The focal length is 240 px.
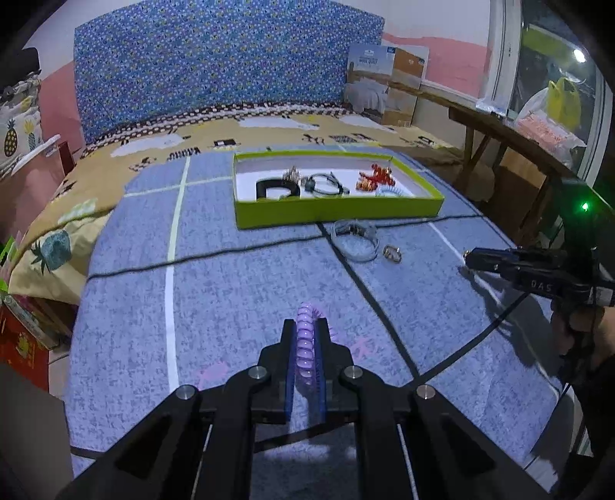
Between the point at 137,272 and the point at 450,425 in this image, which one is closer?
the point at 450,425

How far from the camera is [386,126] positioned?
1.126 meters

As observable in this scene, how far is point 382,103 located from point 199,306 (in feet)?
4.693

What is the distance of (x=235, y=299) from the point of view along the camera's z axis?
17.8 cm

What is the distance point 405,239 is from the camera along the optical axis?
0.255 m

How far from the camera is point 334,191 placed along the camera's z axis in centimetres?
31.3

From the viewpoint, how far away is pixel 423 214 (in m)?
0.292

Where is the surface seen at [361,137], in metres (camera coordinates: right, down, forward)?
(0.232, -0.510, 0.834)

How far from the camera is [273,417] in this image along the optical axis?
60mm

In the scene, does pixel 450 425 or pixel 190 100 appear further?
pixel 190 100

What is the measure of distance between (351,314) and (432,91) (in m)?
1.618

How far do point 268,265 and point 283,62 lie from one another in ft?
4.777

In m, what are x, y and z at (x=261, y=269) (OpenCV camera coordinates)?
(-0.037, 0.005, 0.202)

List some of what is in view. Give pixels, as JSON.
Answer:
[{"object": "purple spiral hair tie", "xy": [306, 346]}]

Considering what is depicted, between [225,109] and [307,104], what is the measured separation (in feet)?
1.694

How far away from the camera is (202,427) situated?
57mm

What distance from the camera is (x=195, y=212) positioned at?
25.6 centimetres

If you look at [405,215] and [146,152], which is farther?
[146,152]
